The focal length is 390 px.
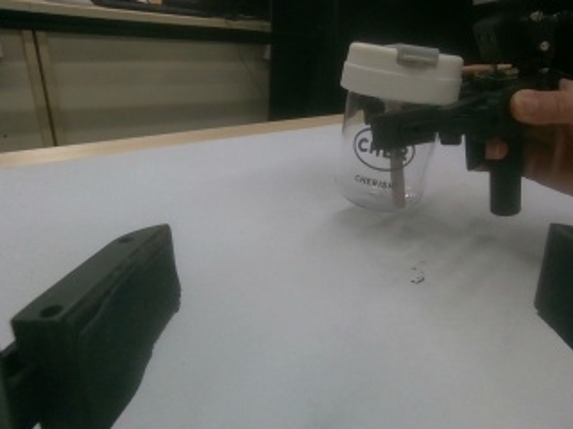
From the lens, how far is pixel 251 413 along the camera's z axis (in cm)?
16.8

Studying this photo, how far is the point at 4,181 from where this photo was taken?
1.100ft

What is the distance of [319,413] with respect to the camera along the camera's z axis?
0.17m

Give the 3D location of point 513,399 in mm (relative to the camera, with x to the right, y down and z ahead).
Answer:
(110, 90, 179)

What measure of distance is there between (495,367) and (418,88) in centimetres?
16.7

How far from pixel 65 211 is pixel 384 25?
1.11m

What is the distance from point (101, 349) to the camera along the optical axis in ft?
0.21

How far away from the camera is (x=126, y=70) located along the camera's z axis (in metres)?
1.46

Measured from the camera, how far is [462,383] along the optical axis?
7.33 inches

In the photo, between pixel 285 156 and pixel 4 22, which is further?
pixel 4 22

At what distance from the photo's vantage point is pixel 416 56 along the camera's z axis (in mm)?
230

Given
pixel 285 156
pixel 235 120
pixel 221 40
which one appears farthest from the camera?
pixel 235 120

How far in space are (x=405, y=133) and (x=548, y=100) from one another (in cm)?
8.6

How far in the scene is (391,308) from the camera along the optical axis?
9.13 inches

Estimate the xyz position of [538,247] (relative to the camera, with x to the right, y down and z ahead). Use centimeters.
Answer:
(21.2, 2.8, 31.1)

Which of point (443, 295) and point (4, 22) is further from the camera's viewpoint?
point (4, 22)

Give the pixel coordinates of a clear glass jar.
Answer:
(384,174)

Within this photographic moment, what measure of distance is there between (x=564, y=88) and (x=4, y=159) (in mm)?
503
